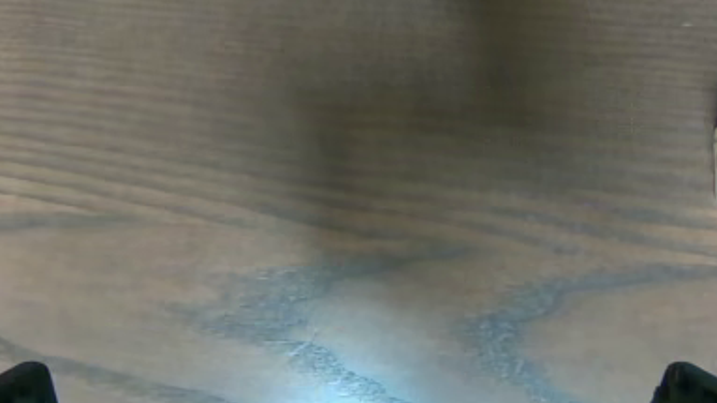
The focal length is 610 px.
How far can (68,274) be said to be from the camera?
0.262 meters

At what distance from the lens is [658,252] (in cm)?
23.9

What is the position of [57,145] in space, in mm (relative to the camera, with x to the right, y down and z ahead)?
(-135, -25, 269)

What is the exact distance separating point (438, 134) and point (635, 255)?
0.091 metres

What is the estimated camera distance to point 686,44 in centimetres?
24.7

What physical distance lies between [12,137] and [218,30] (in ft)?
0.348

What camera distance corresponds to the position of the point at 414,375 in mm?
243

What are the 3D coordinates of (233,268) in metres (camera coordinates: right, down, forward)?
(-0.053, 0.028, 0.255)

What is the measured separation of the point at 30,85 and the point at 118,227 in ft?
0.265

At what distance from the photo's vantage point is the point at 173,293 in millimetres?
257

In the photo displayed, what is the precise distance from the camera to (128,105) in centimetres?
26.8

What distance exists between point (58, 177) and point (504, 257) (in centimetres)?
19.6

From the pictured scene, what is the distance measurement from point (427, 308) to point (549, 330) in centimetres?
4.8

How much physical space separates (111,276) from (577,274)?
19.3cm

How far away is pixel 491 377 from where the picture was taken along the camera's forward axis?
24.0cm

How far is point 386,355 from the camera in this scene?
0.245 m

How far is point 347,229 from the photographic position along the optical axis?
252mm

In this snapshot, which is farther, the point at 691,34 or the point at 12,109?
the point at 12,109

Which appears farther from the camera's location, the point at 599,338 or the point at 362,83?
the point at 362,83

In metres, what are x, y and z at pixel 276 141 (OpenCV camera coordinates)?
(-0.035, -0.026, 0.259)

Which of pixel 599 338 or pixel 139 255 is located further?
pixel 139 255
